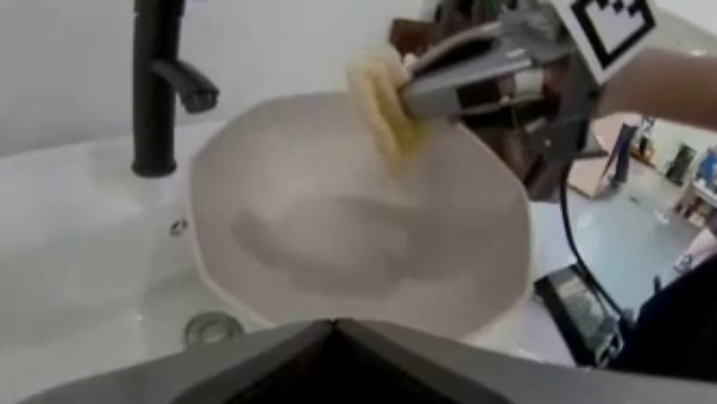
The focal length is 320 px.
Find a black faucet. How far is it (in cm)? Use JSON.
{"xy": [164, 67], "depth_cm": 23.9}
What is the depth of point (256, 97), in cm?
47.8
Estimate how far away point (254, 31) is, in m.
0.42
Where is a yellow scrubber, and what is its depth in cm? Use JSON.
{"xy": [374, 76], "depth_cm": 22.6}
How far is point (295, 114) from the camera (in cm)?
37.6
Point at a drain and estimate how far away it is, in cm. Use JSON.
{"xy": [207, 327], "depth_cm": 32.2}
